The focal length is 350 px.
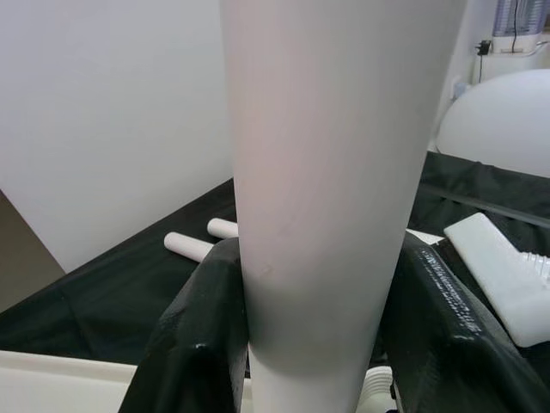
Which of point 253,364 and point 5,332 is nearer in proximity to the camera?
point 253,364

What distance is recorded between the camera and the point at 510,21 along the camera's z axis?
3.449ft

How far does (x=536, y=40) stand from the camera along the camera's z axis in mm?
1038

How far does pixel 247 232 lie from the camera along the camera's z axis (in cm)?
6.6

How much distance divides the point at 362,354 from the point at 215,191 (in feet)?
1.855

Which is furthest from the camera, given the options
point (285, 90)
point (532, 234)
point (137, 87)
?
point (137, 87)

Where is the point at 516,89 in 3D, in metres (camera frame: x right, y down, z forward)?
(0.609, -0.298, 0.886)

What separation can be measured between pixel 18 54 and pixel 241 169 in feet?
1.723

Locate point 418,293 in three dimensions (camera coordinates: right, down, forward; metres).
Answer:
(0.027, 0.017, 0.066)

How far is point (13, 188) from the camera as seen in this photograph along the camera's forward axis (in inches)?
19.49

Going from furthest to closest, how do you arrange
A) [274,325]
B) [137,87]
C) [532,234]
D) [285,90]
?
[137,87] > [532,234] > [274,325] > [285,90]

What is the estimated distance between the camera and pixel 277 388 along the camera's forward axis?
0.277 ft

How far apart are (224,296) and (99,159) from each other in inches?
22.19

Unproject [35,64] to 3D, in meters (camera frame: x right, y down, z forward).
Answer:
(-0.314, -0.184, 0.450)

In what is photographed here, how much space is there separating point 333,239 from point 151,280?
453 mm

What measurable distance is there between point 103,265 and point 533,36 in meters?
1.288

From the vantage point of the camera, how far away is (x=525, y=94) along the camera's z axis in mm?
861

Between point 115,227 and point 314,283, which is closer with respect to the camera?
point 314,283

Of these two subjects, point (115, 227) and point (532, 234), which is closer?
point (532, 234)

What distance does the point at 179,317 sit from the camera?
60mm

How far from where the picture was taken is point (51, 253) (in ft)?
1.808

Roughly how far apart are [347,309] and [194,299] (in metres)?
0.029

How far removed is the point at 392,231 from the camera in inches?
2.45
